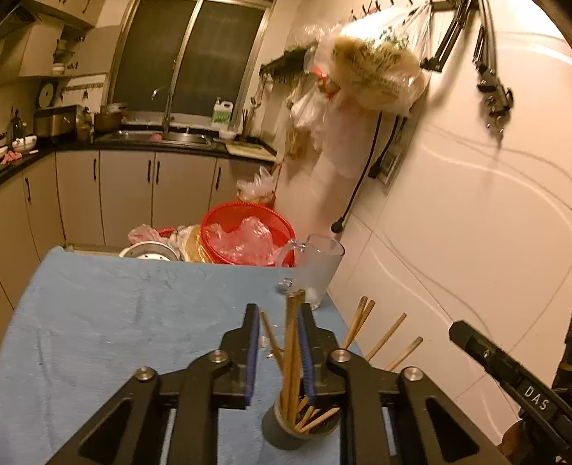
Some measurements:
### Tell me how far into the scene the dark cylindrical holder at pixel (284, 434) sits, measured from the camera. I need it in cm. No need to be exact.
20

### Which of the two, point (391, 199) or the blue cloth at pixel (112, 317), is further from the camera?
point (391, 199)

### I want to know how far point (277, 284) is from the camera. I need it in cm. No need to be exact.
55

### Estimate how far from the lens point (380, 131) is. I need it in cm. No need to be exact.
58

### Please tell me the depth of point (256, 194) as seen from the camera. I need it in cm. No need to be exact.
123

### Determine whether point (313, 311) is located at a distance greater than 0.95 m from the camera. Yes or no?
no

